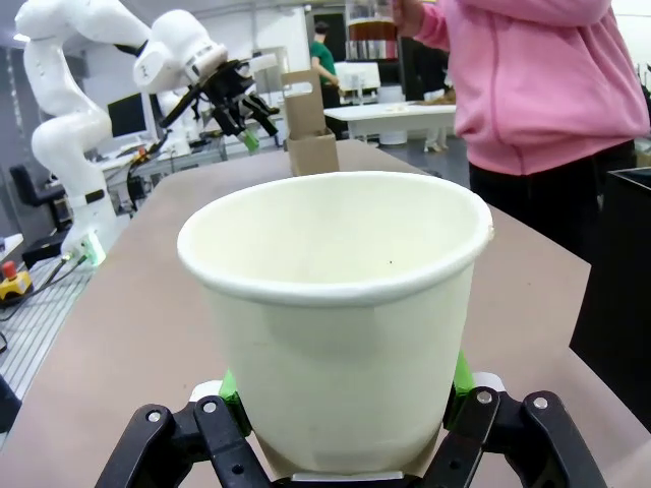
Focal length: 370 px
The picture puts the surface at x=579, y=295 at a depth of 30 cm.
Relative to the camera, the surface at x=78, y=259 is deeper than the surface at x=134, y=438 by 71 cm.
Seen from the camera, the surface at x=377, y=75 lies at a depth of 495 cm.
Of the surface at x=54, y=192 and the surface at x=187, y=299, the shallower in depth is the surface at x=187, y=299.
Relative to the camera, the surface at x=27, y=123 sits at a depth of 338 cm.
